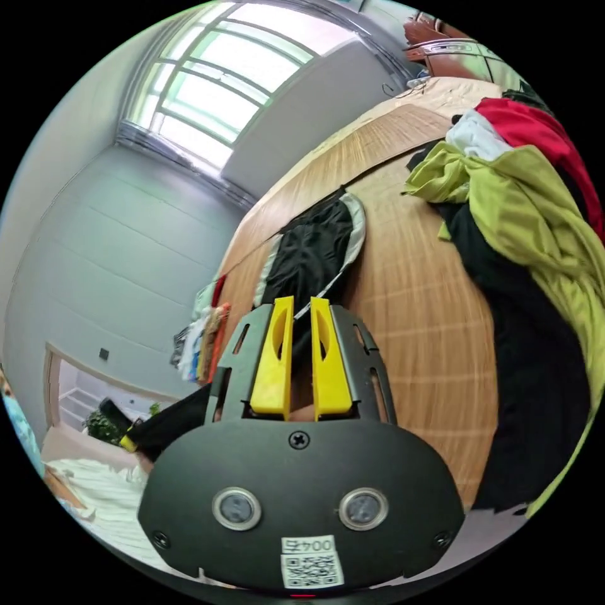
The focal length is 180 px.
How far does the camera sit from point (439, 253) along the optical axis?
0.785ft

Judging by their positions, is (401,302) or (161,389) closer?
(401,302)

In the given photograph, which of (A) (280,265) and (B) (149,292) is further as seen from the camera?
(B) (149,292)

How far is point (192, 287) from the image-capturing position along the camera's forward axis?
190.9 cm

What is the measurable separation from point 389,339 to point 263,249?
76.4 cm

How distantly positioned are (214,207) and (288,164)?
4.172 ft

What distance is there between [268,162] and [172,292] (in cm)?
200.5

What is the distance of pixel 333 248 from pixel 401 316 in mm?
235

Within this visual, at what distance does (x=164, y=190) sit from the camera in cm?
167.8

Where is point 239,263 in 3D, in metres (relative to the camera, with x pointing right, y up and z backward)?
(-0.431, 0.290, -1.100)

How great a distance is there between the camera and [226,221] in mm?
2325

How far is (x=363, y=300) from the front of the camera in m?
0.33

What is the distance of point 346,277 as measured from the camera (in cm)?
37.8

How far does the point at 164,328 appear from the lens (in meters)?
1.61

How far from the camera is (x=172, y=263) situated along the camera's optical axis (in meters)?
1.76

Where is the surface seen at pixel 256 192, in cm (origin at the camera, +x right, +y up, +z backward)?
(-70.9, 171.1, -226.0)

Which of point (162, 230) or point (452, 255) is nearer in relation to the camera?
point (452, 255)
